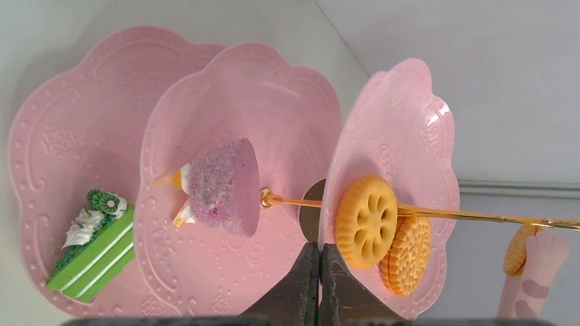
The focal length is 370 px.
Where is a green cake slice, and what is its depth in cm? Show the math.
Position in the image: (100, 235)
Edge pixels: (77, 300), (120, 197)
Span in the image = sqrt((120 - 77)^2 + (300 - 197)^2) = 112 px
Actual span ≈ 7.6 cm
Distance = focal length * actual span / span in the image = 370 * 7.6 / 112 = 25.1 cm
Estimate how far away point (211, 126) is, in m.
0.218
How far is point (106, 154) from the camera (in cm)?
26.6
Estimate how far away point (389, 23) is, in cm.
46.9
